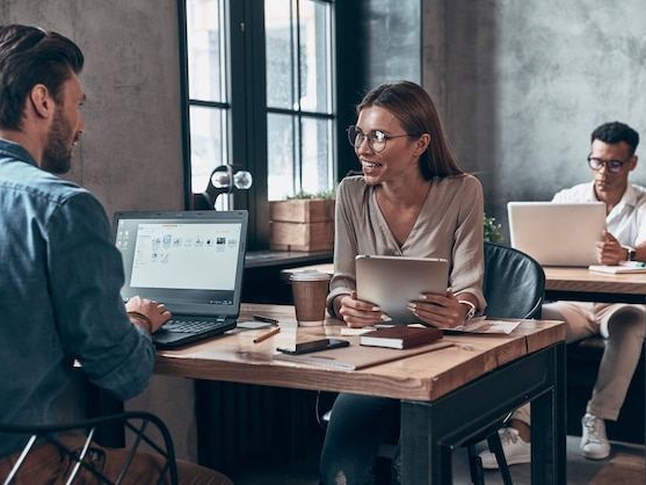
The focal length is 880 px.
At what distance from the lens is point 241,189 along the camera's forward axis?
3.84 metres

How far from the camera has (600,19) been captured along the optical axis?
4770 millimetres

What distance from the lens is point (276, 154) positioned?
4.20 meters

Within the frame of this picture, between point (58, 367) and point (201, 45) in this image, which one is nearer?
point (58, 367)

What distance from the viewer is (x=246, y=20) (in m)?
3.92

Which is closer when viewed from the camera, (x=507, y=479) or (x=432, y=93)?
(x=507, y=479)

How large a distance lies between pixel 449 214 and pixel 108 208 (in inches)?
48.2

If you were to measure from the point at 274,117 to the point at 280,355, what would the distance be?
255 centimetres

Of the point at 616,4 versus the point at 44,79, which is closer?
the point at 44,79

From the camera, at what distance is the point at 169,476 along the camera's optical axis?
5.97ft

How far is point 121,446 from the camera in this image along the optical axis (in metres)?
2.61

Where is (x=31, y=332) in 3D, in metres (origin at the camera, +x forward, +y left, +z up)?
(1.54, 0.51, -0.16)

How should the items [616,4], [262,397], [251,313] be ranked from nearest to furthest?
[251,313]
[262,397]
[616,4]

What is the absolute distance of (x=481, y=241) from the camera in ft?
8.23

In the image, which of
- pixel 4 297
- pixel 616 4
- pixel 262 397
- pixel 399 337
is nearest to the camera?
pixel 4 297

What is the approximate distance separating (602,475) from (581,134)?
209 centimetres

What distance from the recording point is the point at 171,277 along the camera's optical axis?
7.42 ft

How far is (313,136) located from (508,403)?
2.84m

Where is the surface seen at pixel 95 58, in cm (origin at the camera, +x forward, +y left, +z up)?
(298, 77, 62)

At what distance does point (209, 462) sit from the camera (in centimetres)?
347

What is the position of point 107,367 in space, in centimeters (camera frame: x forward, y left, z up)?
(163, 40, -23)

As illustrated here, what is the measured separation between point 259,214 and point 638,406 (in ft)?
6.29

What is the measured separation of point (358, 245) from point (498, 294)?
0.44 metres
